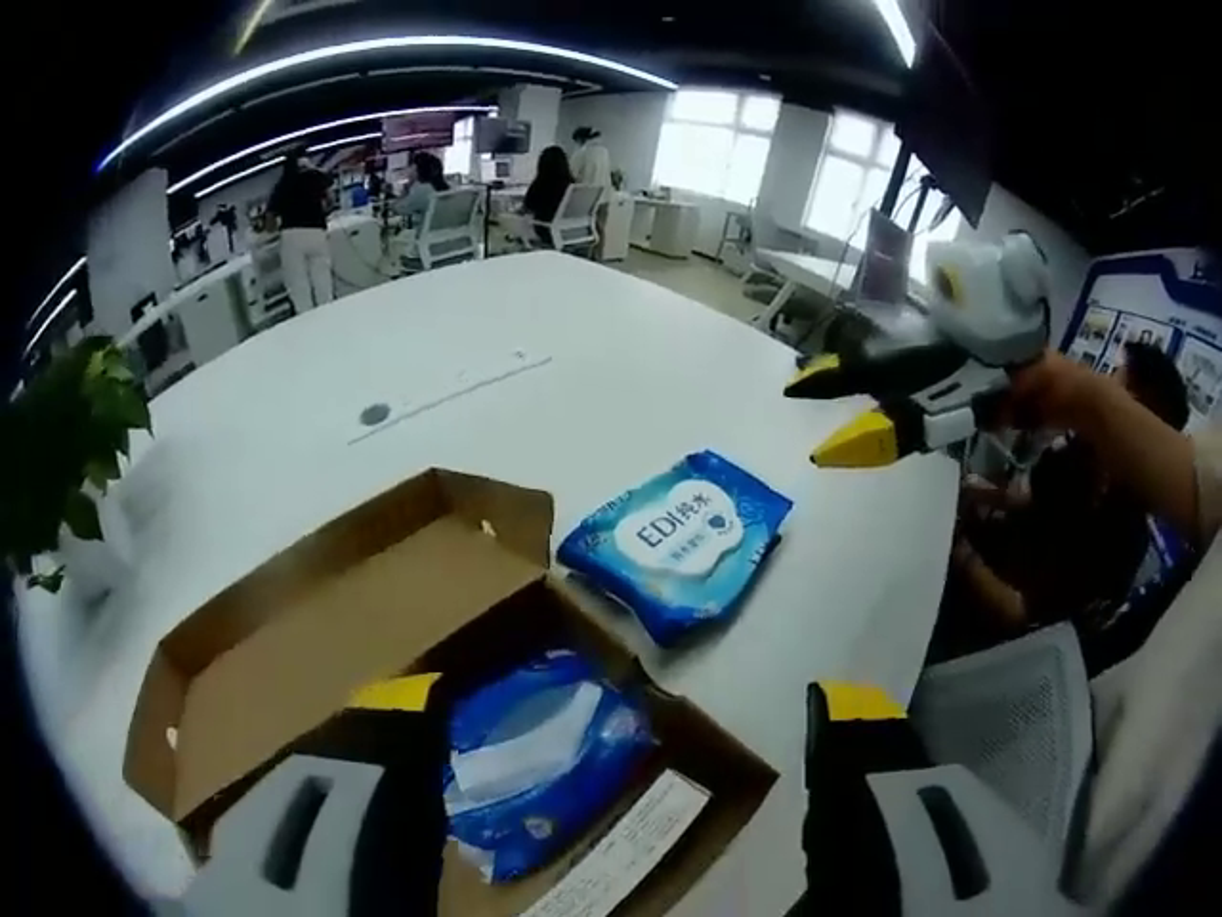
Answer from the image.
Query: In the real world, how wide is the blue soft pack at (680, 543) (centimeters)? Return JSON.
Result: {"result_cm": 11.5}
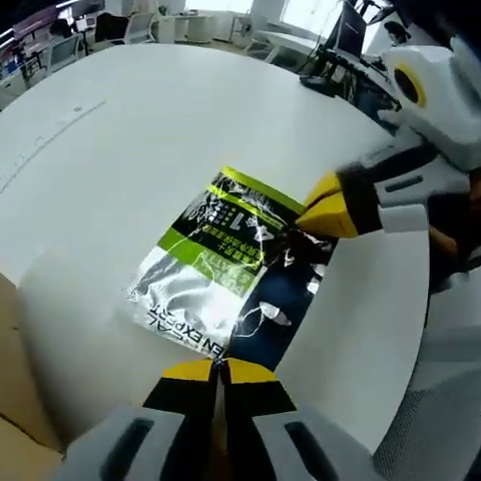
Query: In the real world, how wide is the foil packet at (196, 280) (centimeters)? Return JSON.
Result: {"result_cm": 7.2}
